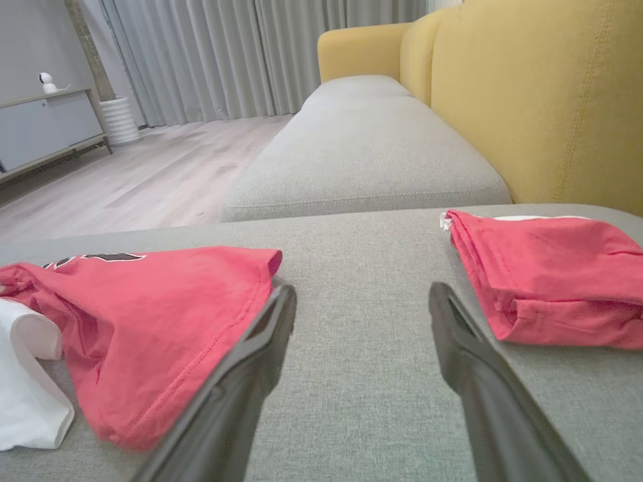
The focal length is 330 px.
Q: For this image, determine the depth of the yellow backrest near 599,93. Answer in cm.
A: I'd say 41.8cm.
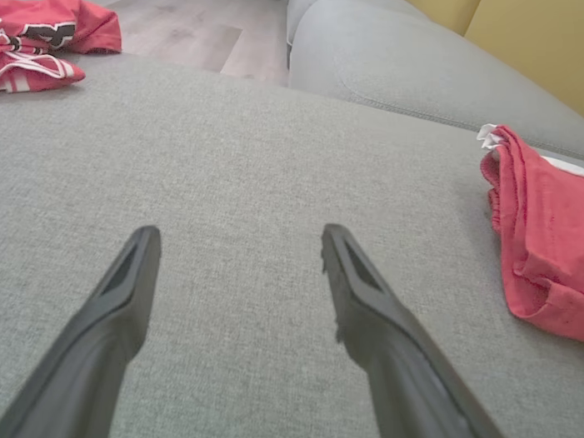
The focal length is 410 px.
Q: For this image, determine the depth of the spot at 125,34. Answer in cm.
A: I'd say 170.5cm.
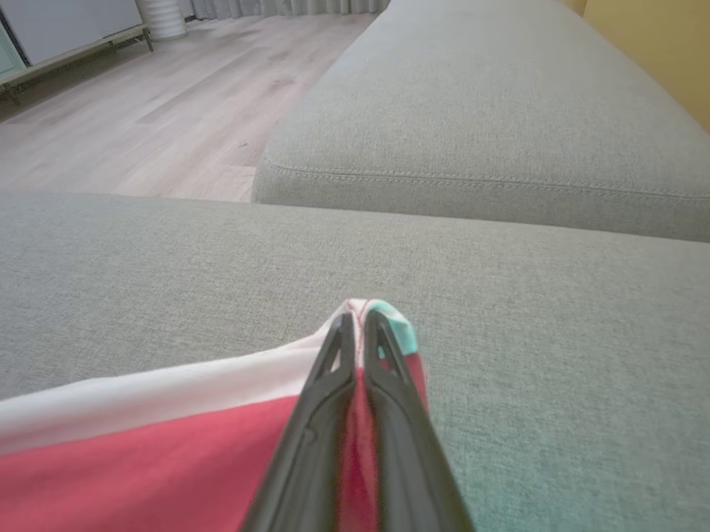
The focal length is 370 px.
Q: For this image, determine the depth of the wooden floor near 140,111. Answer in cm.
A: I'd say 164.9cm.
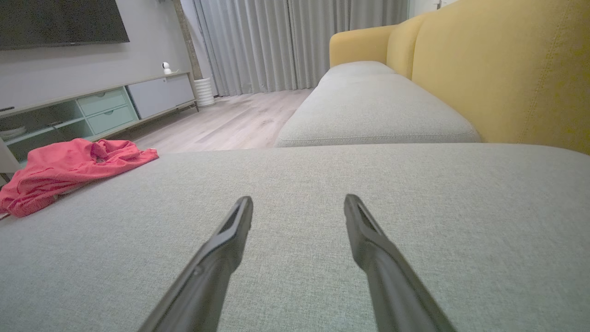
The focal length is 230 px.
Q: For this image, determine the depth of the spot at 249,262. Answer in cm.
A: I'd say 21.8cm.
